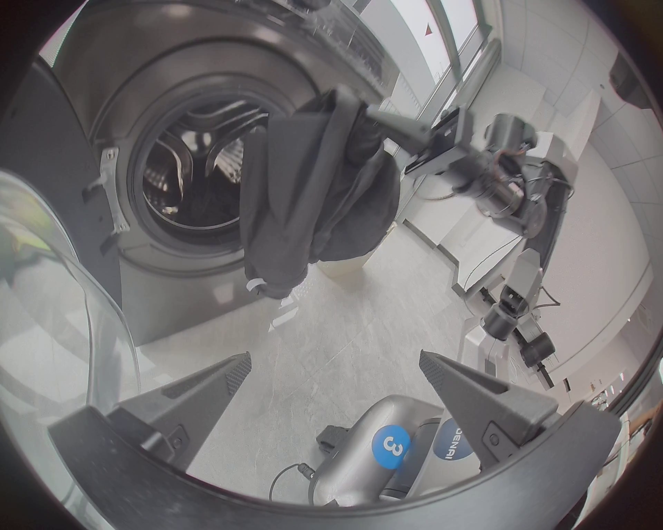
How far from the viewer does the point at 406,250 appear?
179.4cm

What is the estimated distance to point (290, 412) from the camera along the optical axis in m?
0.436

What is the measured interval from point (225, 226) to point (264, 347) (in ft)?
1.326

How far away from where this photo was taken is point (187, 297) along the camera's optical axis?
37.3 centimetres

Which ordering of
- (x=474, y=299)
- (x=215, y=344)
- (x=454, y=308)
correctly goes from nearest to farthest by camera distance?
(x=215, y=344)
(x=454, y=308)
(x=474, y=299)

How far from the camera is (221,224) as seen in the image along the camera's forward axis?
40.7 cm

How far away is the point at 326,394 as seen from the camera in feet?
1.715

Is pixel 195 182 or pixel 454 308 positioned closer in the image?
pixel 195 182

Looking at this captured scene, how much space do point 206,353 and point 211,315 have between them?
0.121m

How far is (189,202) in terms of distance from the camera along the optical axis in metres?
0.394

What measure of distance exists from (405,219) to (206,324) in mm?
2537

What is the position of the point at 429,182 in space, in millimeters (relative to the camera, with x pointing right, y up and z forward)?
(1256, 1053, 2002)

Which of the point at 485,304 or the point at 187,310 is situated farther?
the point at 485,304

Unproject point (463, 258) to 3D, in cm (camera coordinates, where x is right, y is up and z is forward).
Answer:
(186.6, 8.7, 218.2)

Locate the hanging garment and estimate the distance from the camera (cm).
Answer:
(311, 200), 16.0 cm

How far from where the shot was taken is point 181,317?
399 mm

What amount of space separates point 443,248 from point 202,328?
2864 mm

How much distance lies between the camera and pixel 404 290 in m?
1.212
